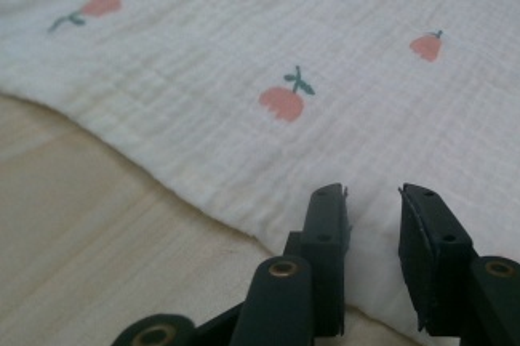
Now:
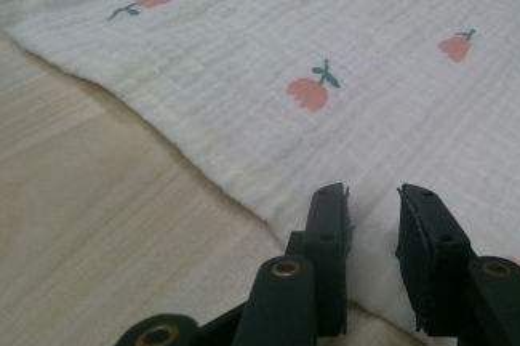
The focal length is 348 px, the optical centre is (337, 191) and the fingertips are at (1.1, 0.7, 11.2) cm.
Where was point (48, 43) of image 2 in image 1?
out of view
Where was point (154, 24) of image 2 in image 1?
[104, 35]
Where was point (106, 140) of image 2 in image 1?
[60, 168]
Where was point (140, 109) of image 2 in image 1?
[97, 131]
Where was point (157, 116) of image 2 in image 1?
[118, 137]
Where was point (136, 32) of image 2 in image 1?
[84, 45]
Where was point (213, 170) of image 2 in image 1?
[188, 191]
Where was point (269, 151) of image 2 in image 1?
[247, 165]
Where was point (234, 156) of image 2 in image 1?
[209, 173]
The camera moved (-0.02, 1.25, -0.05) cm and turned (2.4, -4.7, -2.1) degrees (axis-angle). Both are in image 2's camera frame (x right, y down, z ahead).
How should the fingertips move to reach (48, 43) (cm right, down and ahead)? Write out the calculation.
In image 1: out of view, so can't triangulate
Depth by eye ≈ 14.1 cm
Right of the camera = (x - centre x) × depth / focal length = (48 - 337) × 14.1 / 348 = -11.7 cm
Down from the camera = (y - centre y) × depth / focal length = (43 - 191) × 14.1 / 348 = -6.0 cm
From the fingertips = (right, down, depth) - fingertips = (-11.7, -6.0, 14.1) - (1.1, 0.7, 11.2) = (-12.8, -6.7, 2.9) cm
If I closed now, would that point be between the fingertips? no
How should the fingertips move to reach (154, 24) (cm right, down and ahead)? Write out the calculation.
In image 1: (104, 35)
Lens distortion: small
Corrected for the turn = (104, 35) rotated by (-2.4, 4.7, 2.1) degrees = (152, 52)
Shift in y = 52 - 24 = 28 px
Pixels from centre = 52 - 191 = -139 px
Depth = (focal length × move down - pixels from centre × move ahead) / shift = (348 × 1.25 - (-139) × (-0.05)) / 28 = (435 - 6.95) / 28 = 428.05 / 28 = 15.3 cm
Right of the camera ≈ -8.2 cm
Down from the camera ≈ -7.4 cm
From the fingertips = (right, down, depth) - fingertips = (-8.2, -7.4, 15.3) - (1.1, 0.7, 11.2) = (-9.3, -8.1, 4.1) cm
If I closed now, would that point be between the fingertips? no
